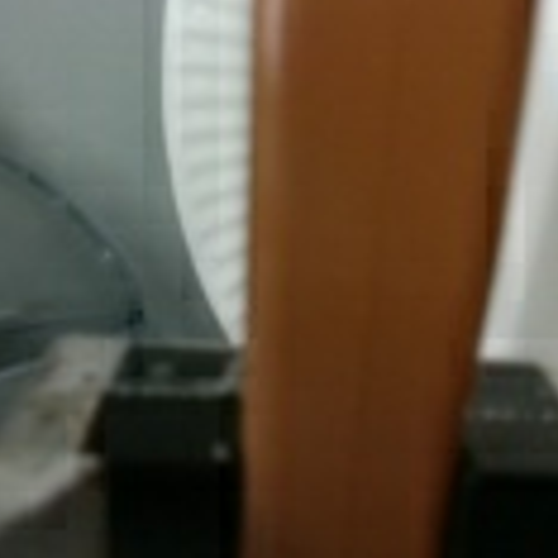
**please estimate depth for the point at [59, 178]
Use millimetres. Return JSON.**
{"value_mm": 267}

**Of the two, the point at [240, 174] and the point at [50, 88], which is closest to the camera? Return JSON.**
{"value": "point at [240, 174]"}

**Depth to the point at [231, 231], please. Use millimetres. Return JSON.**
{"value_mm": 205}

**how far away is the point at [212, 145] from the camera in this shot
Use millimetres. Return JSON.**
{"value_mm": 205}

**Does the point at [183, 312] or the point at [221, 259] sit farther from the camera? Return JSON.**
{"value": "point at [183, 312]"}

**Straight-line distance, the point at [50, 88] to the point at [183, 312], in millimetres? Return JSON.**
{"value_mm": 95}

